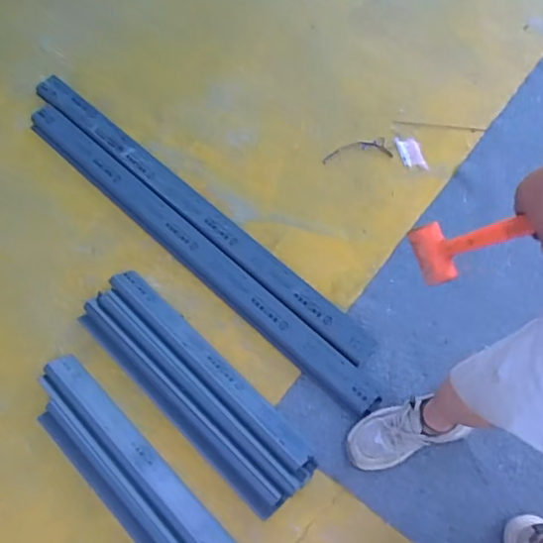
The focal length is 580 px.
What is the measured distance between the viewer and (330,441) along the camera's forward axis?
3.993 feet

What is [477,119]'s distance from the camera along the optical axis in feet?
5.264

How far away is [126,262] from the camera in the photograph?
1418 mm

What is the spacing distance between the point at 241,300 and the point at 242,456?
0.351m

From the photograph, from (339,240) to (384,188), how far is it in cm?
20.8

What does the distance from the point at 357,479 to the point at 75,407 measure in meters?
0.609

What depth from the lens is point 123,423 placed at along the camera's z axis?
1227mm

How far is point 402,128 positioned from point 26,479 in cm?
127.0

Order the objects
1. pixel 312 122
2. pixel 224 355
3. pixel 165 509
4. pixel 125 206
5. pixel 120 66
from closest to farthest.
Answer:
pixel 165 509
pixel 224 355
pixel 125 206
pixel 312 122
pixel 120 66

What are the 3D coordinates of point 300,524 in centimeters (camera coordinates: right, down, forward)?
(5.9, 51.0, 116.1)

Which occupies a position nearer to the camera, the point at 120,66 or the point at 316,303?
the point at 316,303

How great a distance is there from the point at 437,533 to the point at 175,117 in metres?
1.261

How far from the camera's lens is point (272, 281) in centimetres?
137.0

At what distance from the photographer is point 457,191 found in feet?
4.767

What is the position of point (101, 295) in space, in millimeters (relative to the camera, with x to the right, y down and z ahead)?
(-392, 56, 1329)

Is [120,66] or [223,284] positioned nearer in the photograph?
[223,284]

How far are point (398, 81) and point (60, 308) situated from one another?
3.641 feet

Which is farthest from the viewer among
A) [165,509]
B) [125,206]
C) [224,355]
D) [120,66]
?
[120,66]

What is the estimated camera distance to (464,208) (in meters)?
1.420

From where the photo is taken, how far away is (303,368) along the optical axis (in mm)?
1292

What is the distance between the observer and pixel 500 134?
61.19 inches

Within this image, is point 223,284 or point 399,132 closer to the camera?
point 223,284

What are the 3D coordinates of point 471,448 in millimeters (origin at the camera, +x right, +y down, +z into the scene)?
(417, 369, 1203)
